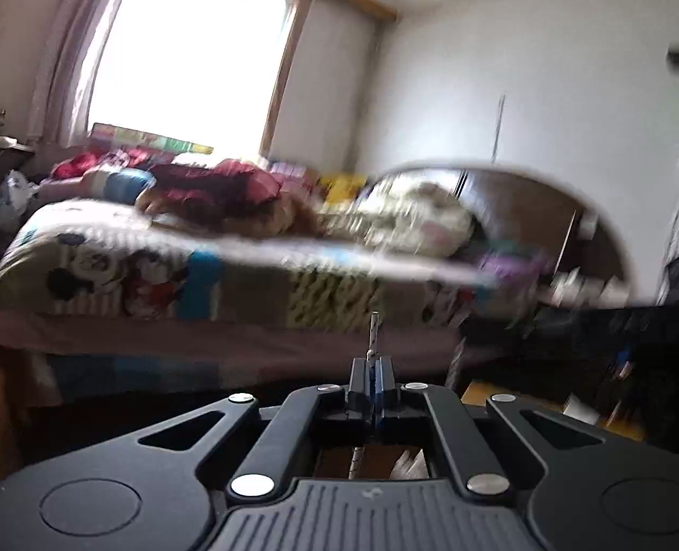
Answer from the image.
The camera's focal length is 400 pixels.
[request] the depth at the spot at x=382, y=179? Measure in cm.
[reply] 250.0
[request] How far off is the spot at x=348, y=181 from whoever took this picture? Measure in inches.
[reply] 114.1
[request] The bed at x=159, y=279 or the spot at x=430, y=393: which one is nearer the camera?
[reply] spot at x=430, y=393
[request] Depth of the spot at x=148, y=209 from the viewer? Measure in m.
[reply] 1.215
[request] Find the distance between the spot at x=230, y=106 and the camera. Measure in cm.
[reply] 252.1
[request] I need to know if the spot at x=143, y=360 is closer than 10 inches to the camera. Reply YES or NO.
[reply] NO
